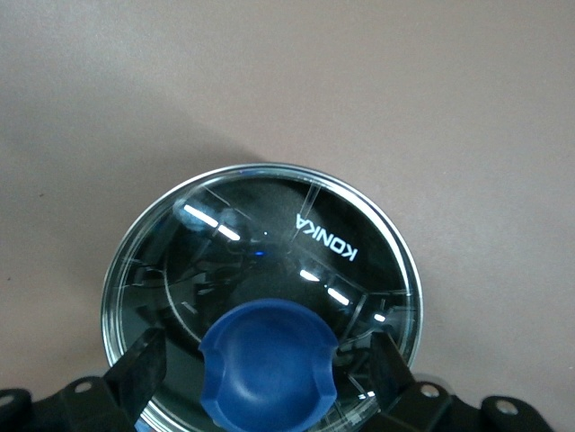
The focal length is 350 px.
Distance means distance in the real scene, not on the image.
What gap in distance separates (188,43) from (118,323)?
18.8 cm

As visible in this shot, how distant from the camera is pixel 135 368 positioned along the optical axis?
12.1cm

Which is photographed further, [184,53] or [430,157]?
[430,157]

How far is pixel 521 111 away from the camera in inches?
10.61

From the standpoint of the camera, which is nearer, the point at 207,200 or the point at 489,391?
the point at 207,200

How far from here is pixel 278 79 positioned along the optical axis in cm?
25.0

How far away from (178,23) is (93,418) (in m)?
0.24

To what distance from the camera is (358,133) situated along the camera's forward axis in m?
0.26

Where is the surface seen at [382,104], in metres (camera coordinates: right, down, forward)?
(0.069, -0.086, 0.259)

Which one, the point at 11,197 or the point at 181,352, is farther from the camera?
the point at 11,197

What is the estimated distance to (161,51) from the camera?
0.24m

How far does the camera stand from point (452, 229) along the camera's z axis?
0.28 metres

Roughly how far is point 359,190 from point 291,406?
0.555ft

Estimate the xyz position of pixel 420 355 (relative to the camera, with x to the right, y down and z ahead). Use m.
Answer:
(0.110, 0.115, 0.292)

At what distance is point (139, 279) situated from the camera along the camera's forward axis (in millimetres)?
183

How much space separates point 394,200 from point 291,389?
0.571 ft

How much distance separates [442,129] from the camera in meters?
0.27
